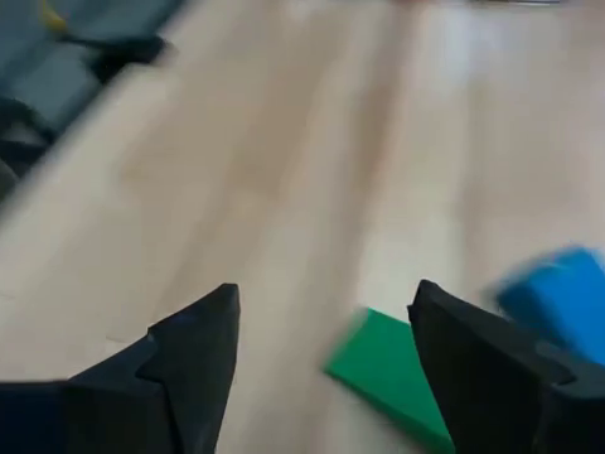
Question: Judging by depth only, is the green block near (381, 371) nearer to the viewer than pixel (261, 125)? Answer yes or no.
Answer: Yes.

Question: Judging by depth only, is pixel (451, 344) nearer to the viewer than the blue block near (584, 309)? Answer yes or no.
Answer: Yes.

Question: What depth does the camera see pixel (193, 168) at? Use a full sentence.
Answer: Pixel (193, 168) is at a depth of 0.218 m.

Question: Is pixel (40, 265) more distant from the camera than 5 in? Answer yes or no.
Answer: Yes.

